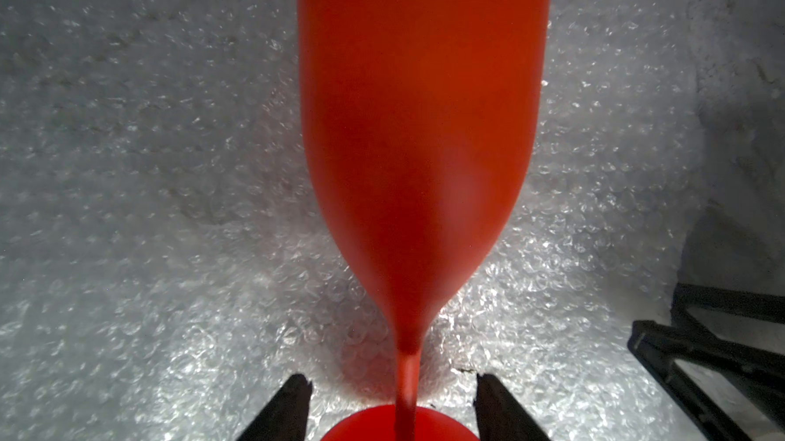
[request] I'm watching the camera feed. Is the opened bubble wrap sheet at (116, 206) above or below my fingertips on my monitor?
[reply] In the picture, the opened bubble wrap sheet at (116, 206) is above the fingertips.
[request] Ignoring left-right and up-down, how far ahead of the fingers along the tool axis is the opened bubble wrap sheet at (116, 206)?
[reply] 6 cm more.
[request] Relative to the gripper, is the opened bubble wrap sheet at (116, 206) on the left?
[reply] yes
